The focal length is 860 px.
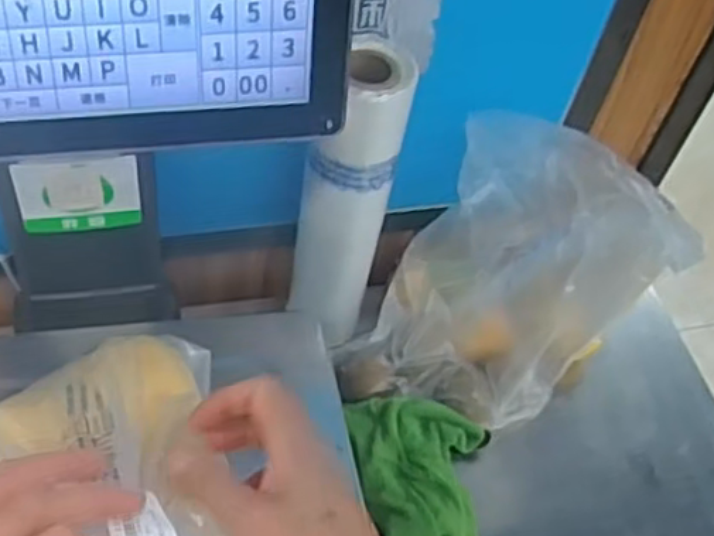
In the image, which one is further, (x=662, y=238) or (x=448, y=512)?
(x=448, y=512)

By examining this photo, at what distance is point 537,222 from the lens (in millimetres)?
727

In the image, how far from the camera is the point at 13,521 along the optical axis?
1.029 feet

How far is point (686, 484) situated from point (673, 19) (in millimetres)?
392

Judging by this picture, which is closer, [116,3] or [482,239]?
[116,3]

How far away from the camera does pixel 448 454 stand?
0.761 meters

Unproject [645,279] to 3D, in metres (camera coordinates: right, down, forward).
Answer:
(0.207, 0.010, 0.652)

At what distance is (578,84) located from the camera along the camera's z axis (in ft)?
2.449

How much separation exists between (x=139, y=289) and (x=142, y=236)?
0.201ft

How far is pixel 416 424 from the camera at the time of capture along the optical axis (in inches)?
29.59

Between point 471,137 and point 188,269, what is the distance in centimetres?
28.3

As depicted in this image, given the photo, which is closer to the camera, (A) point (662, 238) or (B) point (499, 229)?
(A) point (662, 238)

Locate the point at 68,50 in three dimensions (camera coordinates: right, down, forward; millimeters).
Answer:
(-160, -120, 471)

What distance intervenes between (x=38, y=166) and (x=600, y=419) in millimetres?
537

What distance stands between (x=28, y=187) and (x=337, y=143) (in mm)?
228

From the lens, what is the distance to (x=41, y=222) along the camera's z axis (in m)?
0.630

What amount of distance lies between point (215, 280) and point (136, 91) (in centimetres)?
35.1

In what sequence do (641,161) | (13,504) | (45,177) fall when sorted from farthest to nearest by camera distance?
(641,161) → (45,177) → (13,504)

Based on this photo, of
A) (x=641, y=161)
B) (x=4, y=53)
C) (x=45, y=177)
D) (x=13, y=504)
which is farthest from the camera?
(x=641, y=161)

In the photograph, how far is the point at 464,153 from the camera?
730mm

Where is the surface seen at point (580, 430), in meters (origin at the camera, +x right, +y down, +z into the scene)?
(0.203, 0.150, 0.808)

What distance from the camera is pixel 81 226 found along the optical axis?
0.641 metres

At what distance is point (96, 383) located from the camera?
0.464 metres
